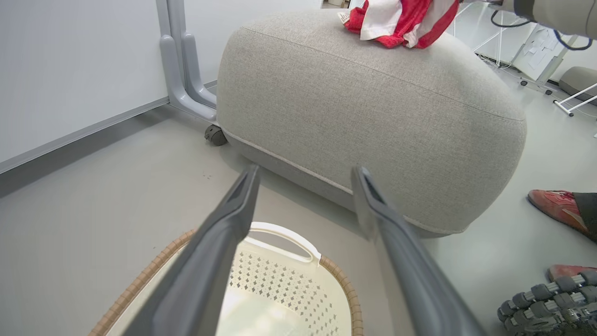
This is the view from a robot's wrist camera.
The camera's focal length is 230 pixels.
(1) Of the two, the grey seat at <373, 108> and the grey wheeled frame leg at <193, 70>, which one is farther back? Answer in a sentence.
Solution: Of the grey seat at <373, 108> and the grey wheeled frame leg at <193, 70>, the more distant from the viewpoint is the grey wheeled frame leg.
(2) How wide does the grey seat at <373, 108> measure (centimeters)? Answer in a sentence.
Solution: The span of the grey seat at <373, 108> from edge to edge is 30.0 centimeters.
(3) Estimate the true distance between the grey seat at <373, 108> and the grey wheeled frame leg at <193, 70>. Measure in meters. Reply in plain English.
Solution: Straight-line distance, the grey seat at <373, 108> to the grey wheeled frame leg at <193, 70>: 0.551 meters.
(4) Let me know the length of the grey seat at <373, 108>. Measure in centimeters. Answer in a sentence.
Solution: Based on the photo, the length of the grey seat at <373, 108> is estimated at 52.4 centimeters.
